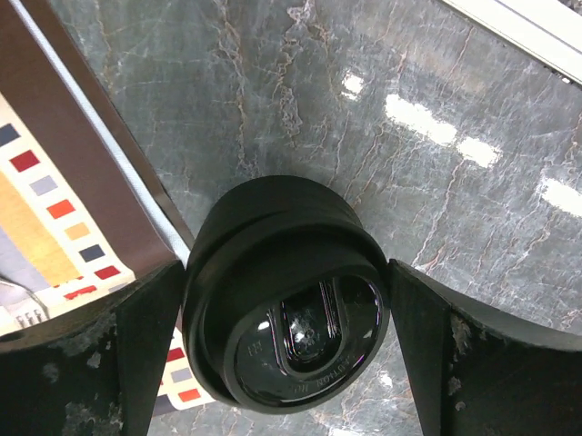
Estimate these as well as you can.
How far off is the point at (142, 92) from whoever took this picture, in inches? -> 6.3 inches
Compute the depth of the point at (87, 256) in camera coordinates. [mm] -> 196 millimeters
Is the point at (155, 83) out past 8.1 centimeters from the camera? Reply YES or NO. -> YES
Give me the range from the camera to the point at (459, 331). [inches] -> 3.4 inches
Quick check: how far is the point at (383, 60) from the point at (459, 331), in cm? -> 11.4 centimeters
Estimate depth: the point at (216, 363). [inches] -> 5.1 inches
